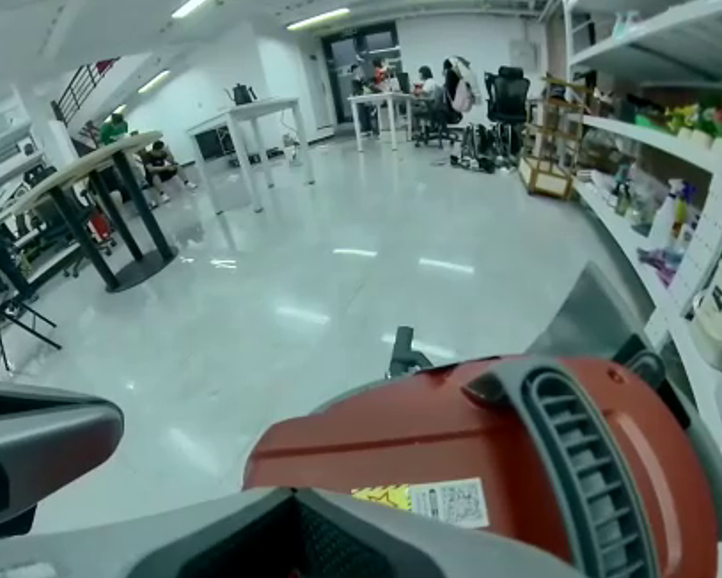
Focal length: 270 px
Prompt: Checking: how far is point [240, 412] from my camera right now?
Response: I'd say 22.4 in.

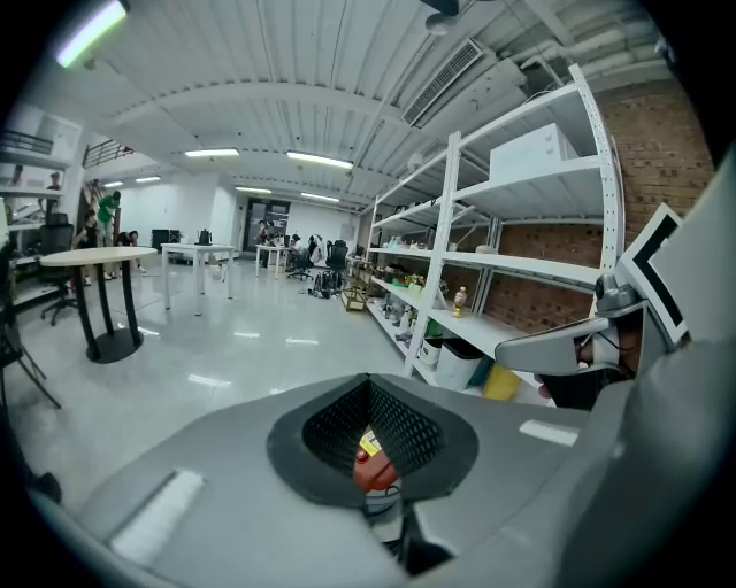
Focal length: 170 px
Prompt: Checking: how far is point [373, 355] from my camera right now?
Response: I'd say 61.8 in.

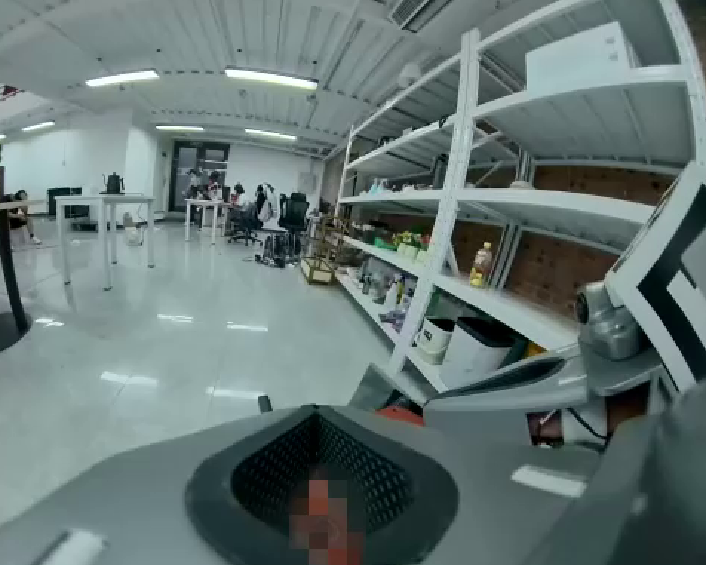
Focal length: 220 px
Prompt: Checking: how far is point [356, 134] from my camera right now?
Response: I'd say 97.9 in.

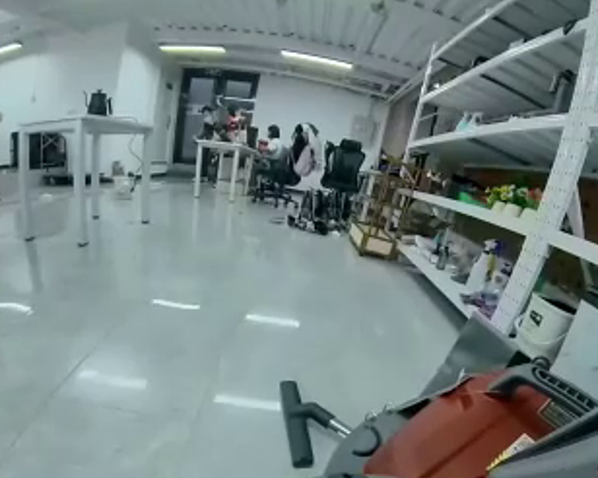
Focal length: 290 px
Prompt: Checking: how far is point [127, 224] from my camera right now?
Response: I'd say 89.7 in.

